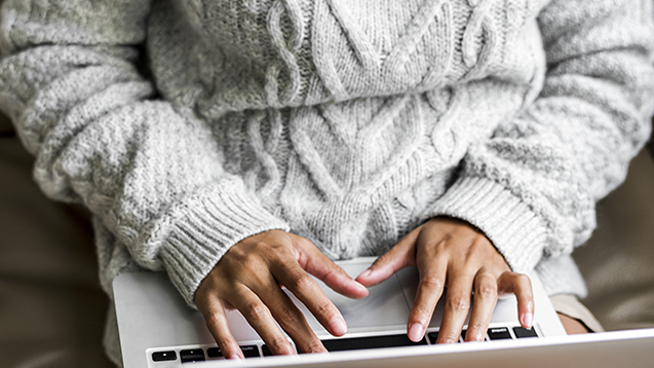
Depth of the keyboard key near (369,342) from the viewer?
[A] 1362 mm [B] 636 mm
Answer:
B
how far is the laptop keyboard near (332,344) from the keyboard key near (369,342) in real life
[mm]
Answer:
26 mm
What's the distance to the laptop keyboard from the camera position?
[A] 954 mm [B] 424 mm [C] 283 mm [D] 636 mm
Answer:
D
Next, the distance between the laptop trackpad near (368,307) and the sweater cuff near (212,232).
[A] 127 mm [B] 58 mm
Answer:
A
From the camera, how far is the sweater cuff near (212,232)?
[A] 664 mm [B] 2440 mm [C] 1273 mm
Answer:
A
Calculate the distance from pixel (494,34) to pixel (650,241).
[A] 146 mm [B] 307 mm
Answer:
B
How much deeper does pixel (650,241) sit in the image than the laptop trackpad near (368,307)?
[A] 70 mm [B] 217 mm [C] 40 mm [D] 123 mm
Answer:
B
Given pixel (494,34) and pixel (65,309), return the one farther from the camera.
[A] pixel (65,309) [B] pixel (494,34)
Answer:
A
